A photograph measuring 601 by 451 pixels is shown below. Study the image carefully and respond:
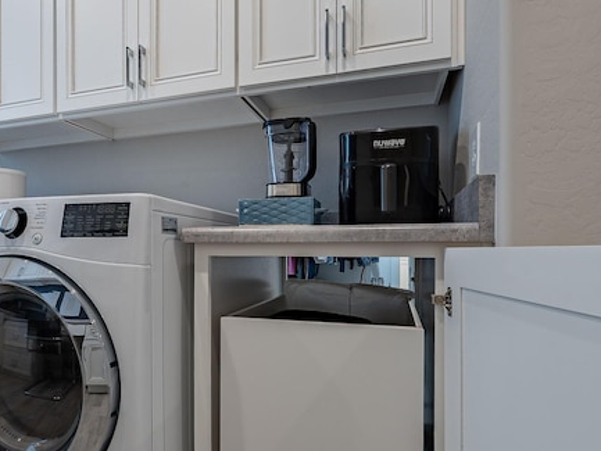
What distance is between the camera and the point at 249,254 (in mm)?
964

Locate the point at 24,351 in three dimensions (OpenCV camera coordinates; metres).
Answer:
(-0.78, 0.35, 0.98)

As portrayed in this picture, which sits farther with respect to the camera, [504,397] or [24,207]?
[24,207]

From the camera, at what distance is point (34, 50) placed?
1.49m

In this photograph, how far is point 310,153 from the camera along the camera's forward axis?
1.30 m

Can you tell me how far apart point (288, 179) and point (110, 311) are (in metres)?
0.70

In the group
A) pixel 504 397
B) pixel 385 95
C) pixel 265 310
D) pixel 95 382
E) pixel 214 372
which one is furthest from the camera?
pixel 385 95

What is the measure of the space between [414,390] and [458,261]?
34cm

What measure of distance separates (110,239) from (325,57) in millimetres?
855

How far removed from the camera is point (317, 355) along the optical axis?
2.96 ft

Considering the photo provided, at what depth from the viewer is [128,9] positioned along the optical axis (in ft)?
4.61

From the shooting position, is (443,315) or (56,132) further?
(56,132)

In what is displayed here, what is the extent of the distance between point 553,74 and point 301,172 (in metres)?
0.75

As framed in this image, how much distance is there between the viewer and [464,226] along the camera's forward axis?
0.83 metres

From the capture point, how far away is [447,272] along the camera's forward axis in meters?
0.80

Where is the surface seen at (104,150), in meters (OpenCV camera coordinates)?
(-0.98, -0.37, 1.84)

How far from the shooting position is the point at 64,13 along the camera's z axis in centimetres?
146

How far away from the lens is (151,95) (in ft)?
4.56

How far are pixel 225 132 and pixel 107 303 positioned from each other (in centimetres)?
102

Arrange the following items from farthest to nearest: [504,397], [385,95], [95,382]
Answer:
[385,95], [95,382], [504,397]

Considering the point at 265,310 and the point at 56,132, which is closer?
the point at 265,310

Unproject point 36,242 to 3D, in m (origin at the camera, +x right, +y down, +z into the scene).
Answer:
(-0.67, 0.04, 0.91)

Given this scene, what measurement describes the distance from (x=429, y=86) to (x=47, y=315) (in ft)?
4.67
